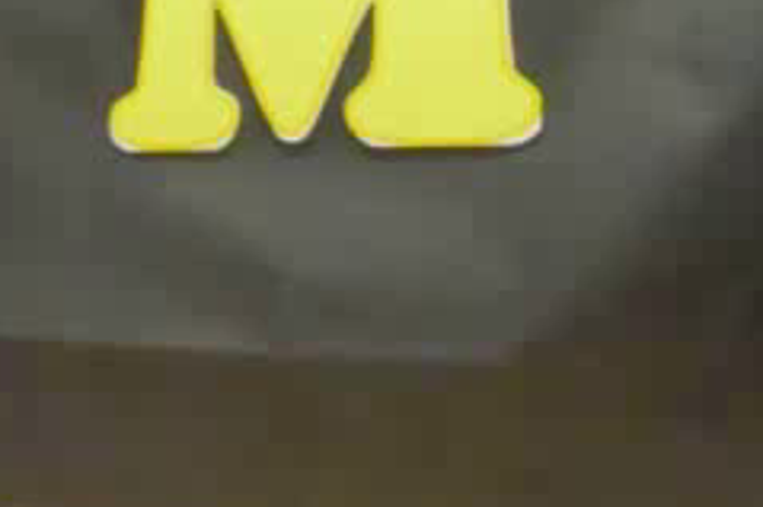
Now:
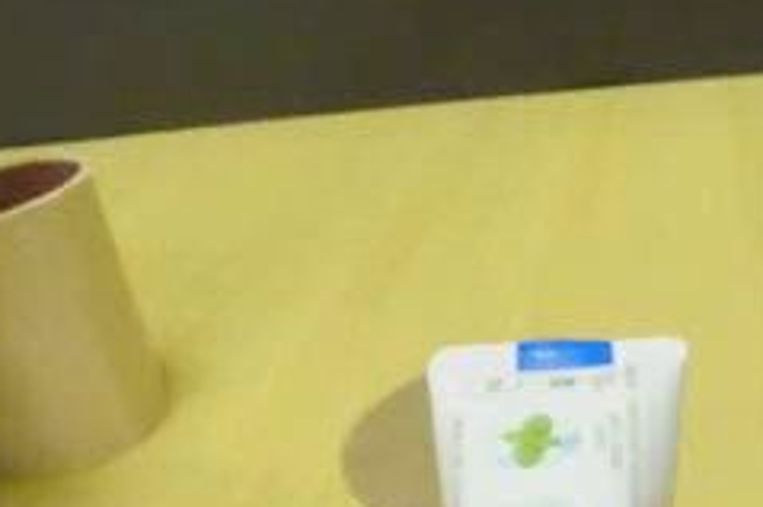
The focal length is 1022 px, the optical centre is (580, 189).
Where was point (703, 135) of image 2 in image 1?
out of view
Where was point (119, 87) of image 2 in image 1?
[6, 469]
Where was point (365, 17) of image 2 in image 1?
[234, 467]
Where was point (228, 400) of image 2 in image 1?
out of view
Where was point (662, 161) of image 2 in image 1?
out of view
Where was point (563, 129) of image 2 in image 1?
out of view
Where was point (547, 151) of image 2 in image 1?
out of view
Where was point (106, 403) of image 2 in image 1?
out of view
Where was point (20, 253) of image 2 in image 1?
out of view
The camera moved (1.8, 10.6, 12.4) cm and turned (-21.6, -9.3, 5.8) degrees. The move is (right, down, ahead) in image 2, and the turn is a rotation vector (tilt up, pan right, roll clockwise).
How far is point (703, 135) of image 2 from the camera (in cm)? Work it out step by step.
Match in image 1: out of view, so can't triangulate
Depth ≈ 57.9 cm
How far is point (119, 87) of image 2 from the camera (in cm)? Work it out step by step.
Match in image 1: (6, 469)
Lens distortion: too large to triangulate
Depth ≈ 73.0 cm
